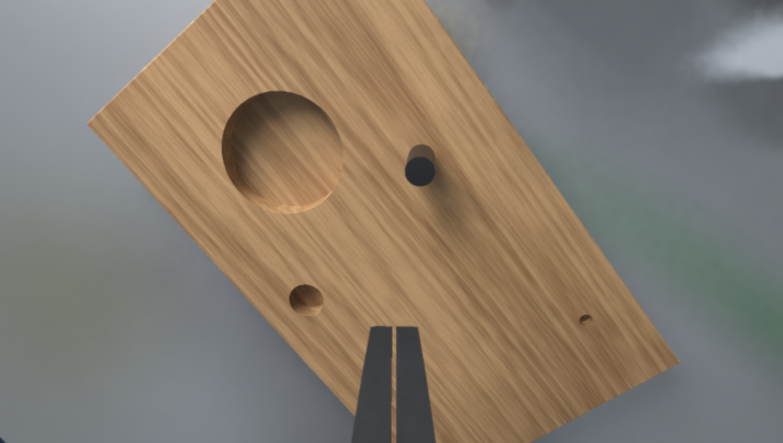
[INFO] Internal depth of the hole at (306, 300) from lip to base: 0.3 inches
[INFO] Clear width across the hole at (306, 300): 0.6 inches
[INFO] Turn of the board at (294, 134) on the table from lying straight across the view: 52 deg
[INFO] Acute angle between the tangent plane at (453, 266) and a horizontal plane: 0 deg
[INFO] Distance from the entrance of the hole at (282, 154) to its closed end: 0.4 inches
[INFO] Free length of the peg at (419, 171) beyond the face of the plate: 0.9 inches
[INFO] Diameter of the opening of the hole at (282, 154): 1.8 inches
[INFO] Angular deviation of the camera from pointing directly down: 19 deg
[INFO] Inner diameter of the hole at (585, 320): 0.2 inches
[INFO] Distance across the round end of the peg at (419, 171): 0.4 inches
